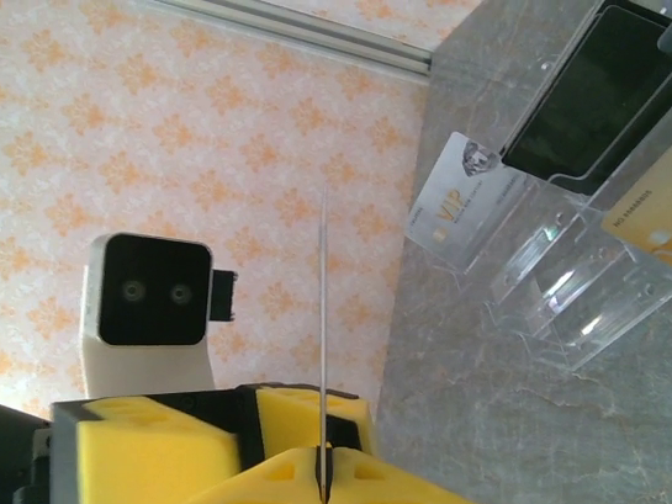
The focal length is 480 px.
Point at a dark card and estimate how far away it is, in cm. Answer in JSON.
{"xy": [583, 105], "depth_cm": 24.3}
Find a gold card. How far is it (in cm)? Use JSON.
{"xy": [671, 210], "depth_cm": 24.0}
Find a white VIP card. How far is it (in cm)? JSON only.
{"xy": [466, 185], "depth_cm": 32.0}
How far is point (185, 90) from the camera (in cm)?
68.7
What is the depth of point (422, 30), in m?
0.679
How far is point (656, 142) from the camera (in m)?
0.239
